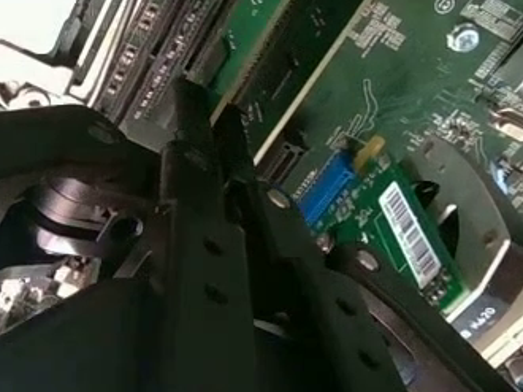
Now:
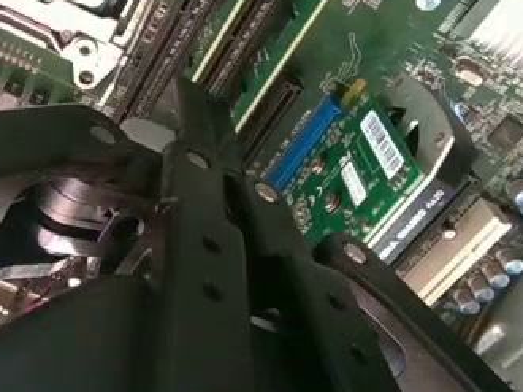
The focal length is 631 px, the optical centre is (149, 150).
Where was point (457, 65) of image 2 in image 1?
[498, 118]
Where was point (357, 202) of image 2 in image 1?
hidden
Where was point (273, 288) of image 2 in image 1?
on the gripper
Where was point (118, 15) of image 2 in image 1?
[73, 62]
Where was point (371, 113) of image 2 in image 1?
[393, 186]
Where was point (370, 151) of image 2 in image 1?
[391, 236]
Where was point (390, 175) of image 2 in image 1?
[422, 280]
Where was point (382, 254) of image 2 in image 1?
hidden
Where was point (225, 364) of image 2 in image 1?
on the gripper
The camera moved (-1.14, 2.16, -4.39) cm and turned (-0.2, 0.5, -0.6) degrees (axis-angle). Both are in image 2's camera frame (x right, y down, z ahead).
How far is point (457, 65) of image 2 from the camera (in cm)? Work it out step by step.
In image 1: (498, 118)
Lens distortion: small
Corrected for the turn = (498, 118) rotated by (0.2, -0.5, 0.6) degrees = (491, 120)
Disparity in y = 120 - 65 = 55 px
Pixels from centre = 120 - 150 = -30 px
Depth = (focal length * move down - pixels from centre * move ahead) / disparity = (631 * 2.16 - (-30) * (-4.39)) / 55 = (1362.96 - 131.7) / 55 = 1231.26 / 55 = 22.4 cm
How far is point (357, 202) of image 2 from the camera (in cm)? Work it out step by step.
In image 1: hidden, so can't triangulate
Estimated depth ≈ 19.3 cm
